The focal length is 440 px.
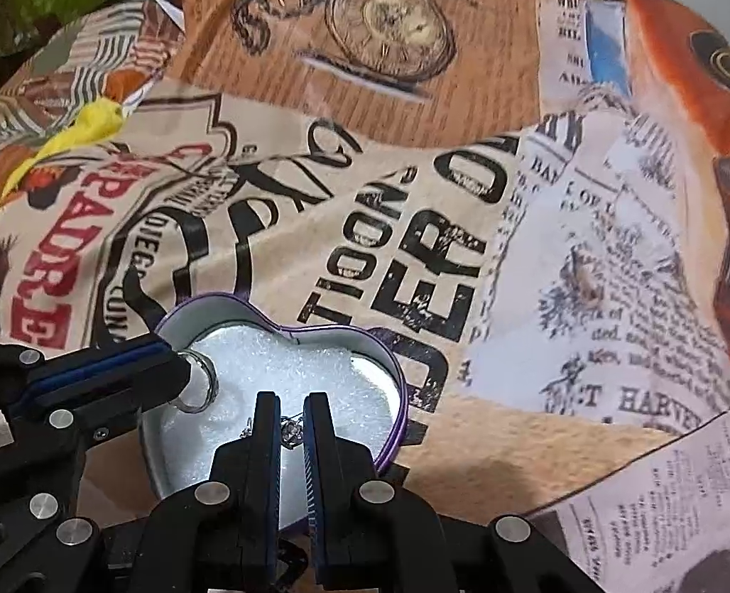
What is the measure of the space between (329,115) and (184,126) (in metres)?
0.133

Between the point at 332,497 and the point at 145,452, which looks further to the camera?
the point at 145,452

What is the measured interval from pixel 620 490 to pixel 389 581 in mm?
107

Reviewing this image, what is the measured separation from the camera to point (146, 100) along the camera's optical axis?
13.57 inches

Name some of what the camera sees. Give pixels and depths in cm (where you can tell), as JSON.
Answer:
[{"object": "small silver earring", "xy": [292, 432]}, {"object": "heart-shaped purple tin", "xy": [393, 391], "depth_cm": 14.9}]

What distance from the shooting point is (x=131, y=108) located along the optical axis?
1.455 feet

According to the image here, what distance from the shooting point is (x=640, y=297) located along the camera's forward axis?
0.189 metres

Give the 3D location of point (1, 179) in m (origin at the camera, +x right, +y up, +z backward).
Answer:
(-0.538, 0.185, -0.476)

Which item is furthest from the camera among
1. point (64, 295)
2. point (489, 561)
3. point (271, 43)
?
point (271, 43)

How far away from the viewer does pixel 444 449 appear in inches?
6.45

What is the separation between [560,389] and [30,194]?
316 mm

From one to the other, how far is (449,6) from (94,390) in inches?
18.51

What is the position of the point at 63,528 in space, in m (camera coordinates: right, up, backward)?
(-0.051, -0.042, -0.055)

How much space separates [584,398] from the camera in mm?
157

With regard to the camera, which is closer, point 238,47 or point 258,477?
point 258,477

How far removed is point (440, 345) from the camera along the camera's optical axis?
0.608 feet

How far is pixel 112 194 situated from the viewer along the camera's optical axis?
219mm

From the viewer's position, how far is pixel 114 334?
7.52 inches
